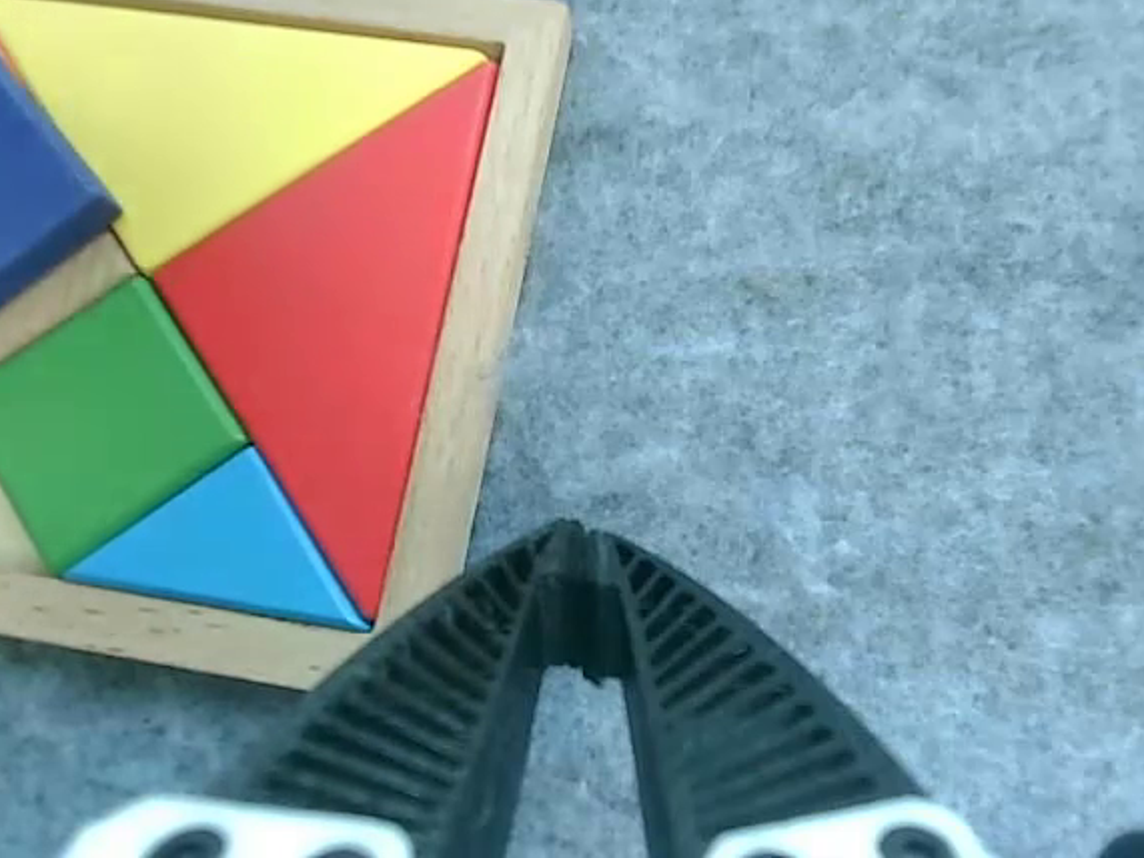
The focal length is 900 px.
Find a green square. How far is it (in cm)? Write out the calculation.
Pixel: (99, 417)
Endpoints: (4, 487), (194, 357)
Size in pixels = sqrt((194 - 4)^2 + (487 - 357)^2) = 230 px
Real size ≈ 3.4 cm
Distance from the camera = focal length * real size / size in pixels = 900 * 3.4 / 230 = 13.3 cm
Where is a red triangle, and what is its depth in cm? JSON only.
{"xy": [341, 339], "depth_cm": 14.3}
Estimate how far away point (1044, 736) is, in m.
0.134
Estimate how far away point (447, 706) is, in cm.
8.7
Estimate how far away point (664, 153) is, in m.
0.159
